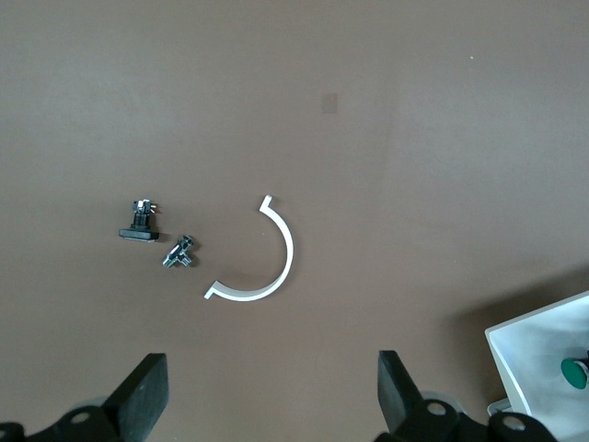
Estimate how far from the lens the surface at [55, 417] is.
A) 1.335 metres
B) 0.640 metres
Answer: B)
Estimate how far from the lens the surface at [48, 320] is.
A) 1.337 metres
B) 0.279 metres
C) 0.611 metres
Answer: C)
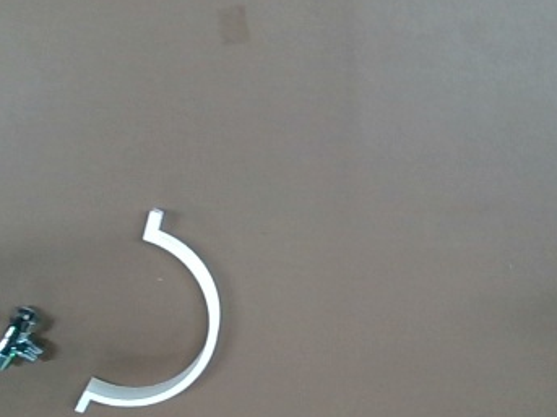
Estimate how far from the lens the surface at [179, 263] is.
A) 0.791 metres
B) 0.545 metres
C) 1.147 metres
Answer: B)
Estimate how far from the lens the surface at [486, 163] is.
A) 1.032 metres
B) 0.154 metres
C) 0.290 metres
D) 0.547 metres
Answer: D)
